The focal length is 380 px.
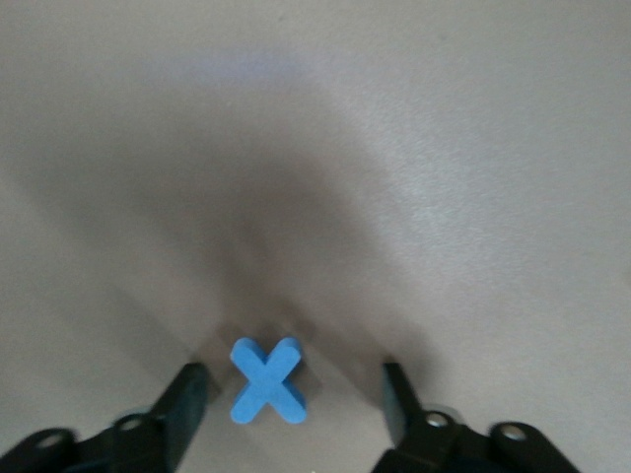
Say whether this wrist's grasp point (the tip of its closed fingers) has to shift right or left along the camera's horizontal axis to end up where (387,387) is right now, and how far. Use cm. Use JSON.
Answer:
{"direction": "right", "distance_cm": 3.7}

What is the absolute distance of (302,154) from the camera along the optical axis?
13.7cm

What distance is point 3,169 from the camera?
0.140m

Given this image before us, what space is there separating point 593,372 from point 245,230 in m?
0.144

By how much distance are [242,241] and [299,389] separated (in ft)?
0.208

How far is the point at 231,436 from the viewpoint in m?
0.156

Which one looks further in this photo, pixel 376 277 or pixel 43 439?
pixel 376 277

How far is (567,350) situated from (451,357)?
0.146 ft

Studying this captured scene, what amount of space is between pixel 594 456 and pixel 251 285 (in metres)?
0.152

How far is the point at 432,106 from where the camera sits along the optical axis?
13.3 cm

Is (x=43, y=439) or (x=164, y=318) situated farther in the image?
(x=164, y=318)

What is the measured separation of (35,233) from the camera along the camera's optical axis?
144mm

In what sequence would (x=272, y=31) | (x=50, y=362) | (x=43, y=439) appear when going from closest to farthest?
(x=43, y=439), (x=272, y=31), (x=50, y=362)

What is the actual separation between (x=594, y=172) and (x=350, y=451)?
14.1 centimetres

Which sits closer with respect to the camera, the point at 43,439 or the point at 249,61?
the point at 43,439

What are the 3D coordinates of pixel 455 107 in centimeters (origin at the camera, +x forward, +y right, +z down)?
(13.2, 4.8, -4.5)

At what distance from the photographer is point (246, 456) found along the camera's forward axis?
15.7 cm

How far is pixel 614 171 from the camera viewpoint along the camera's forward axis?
134 mm

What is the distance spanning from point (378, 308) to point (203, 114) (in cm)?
9.6

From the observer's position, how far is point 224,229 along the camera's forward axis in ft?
0.466

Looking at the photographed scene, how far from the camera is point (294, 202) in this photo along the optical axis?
0.140 meters

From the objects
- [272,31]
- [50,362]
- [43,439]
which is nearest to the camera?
[43,439]

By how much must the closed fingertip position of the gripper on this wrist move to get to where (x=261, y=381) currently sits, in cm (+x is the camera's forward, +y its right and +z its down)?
(-1.9, -1.1, -0.5)

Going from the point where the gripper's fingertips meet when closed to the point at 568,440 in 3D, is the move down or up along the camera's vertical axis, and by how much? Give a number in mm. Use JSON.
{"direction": "down", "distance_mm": 21}

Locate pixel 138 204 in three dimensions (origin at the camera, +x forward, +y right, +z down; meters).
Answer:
(0.141, -0.067, -0.013)

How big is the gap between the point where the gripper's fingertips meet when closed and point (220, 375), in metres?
0.031

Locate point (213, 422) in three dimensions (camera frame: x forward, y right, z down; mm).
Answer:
(155, -43, 75)
